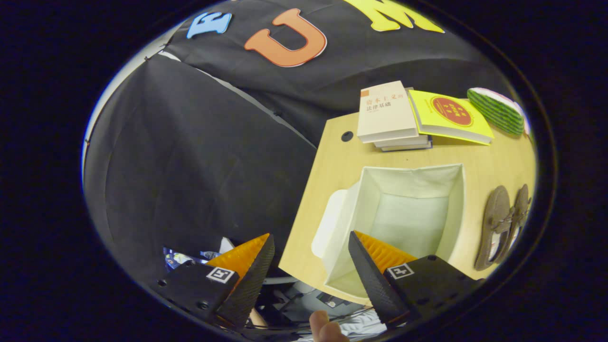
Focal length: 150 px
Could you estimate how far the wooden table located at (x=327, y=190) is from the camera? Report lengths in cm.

Roughly 55.3 centimeters

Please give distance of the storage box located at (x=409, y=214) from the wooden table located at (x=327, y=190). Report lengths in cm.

Roughly 30.8 centimeters

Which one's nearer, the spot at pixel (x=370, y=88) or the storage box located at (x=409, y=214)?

The storage box located at (x=409, y=214)

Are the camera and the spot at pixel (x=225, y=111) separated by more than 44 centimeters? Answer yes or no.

Yes

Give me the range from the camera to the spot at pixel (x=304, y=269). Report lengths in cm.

Roughly 46.4 centimeters

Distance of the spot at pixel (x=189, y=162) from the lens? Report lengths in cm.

Roughly 64.3 centimeters

